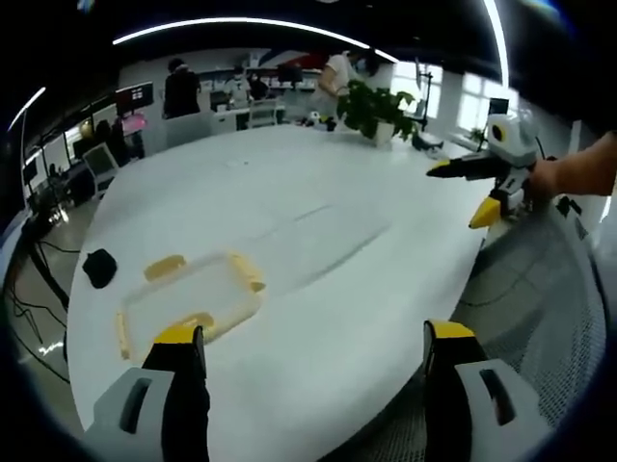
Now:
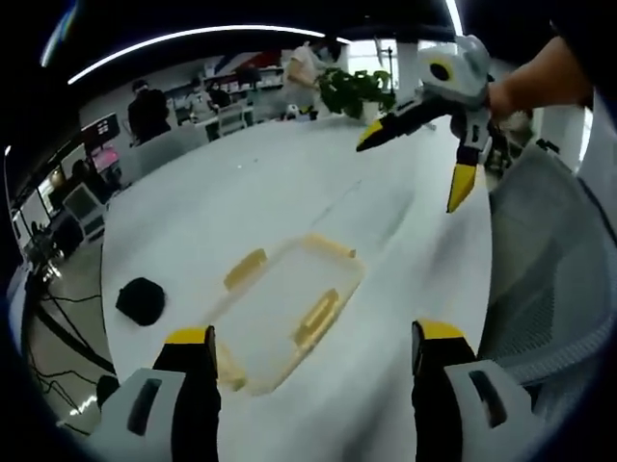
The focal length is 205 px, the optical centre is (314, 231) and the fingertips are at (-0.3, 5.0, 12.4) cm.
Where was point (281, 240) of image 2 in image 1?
[212, 249]
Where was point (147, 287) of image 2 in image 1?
[106, 258]
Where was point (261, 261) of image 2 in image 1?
[181, 265]
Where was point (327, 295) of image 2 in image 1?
[197, 315]
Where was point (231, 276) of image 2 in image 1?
[150, 270]
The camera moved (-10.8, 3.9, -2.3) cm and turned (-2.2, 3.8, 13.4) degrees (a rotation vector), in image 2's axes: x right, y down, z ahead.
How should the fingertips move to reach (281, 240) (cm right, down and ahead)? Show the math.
Same point in image 1: (212, 249)
Lens distortion: too large to triangulate
Estimated depth ≈ 28.4 cm
Right of the camera = (x − centre x) × depth / focal length = (281 − 314) × 28.4 / 205 = -4.6 cm
Down from the camera = (y − centre y) × depth / focal length = (240 − 231) × 28.4 / 205 = 1.2 cm
Offset = (right, down, depth) − fingertips = (-4.6, 1.2, 28.4) − (-0.3, 5.0, 12.4) = (-4.3, -3.8, 16.0) cm
If I closed now, would that point be between the fingertips? no
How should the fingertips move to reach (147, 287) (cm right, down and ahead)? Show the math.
Same point in image 1: (106, 258)
Lens distortion: too large to triangulate
Estimated depth ≈ 19.9 cm
Right of the camera ≈ -22.2 cm
Down from the camera ≈ 7.4 cm
Offset = (right, down, depth) − fingertips = (-22.2, 7.4, 19.9) − (-0.3, 5.0, 12.4) = (-21.9, 2.4, 7.5) cm
If I closed now, would that point be between the fingertips? no
